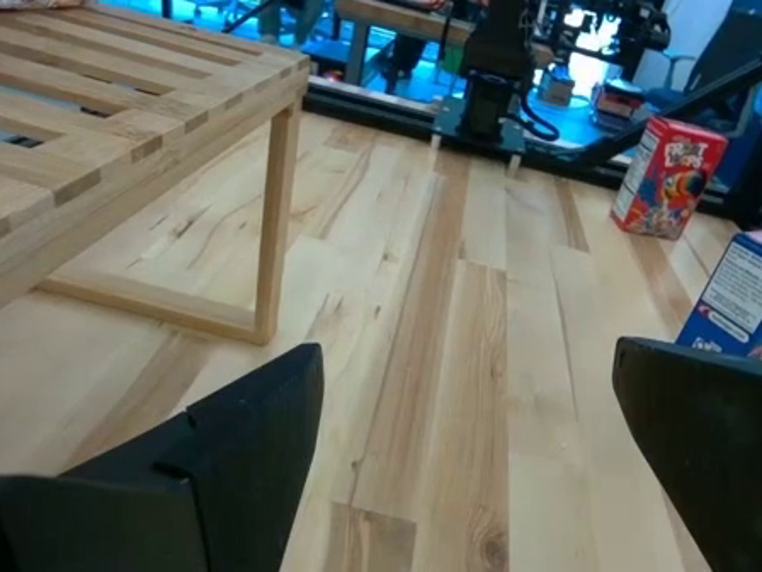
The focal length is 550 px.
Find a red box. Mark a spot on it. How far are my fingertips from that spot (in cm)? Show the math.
Where the fingertips would meet: at (467, 366), depth ~ 11.0 cm
Red box: at (681, 148), depth ~ 59.2 cm
Ahead = object depth - fingertip depth = 59.2 - 11.0 = 48.2 cm
Right of the fingertips ~ 27.6 cm
Down from the fingertips ~ -15.0 cm
Distance = sqrt(ahead**2 + right**2 + down**2) = sqrt(48.2**2 + 27.6**2 + (-15.0)**2) = 57.5 cm
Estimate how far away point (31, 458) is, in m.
0.24
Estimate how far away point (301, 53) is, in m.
0.26
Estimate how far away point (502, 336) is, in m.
0.41
